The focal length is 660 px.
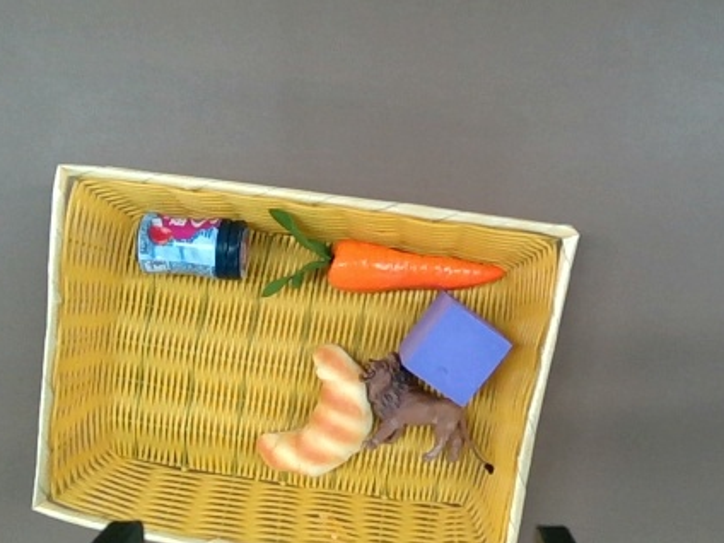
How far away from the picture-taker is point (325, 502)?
564mm

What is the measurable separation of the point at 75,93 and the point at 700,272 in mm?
541

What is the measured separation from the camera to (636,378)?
21.88 inches

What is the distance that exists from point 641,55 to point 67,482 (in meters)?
0.581

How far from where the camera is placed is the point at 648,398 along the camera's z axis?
55.7cm

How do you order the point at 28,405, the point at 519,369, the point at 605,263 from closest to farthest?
the point at 519,369
the point at 605,263
the point at 28,405

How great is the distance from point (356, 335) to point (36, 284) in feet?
0.907

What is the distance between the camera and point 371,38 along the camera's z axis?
54.1 cm

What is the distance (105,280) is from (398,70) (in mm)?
296

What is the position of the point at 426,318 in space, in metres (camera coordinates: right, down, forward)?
(0.051, 0.037, 0.518)

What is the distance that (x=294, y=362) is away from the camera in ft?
1.861

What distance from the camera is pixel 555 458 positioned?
0.565 m

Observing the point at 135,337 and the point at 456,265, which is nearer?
the point at 456,265

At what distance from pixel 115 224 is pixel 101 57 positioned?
0.137 metres

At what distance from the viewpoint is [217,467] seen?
0.581m

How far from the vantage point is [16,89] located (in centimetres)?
55.9

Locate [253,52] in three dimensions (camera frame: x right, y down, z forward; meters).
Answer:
(-0.087, -0.177, 0.546)

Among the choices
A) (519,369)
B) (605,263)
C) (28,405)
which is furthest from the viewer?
(28,405)

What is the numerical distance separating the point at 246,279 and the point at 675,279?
362 mm

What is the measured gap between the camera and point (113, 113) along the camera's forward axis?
0.557 m

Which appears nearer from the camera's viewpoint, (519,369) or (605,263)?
(519,369)

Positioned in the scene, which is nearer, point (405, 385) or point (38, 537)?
point (405, 385)

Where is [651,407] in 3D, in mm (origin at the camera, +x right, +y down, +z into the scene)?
(251, 118, 557)
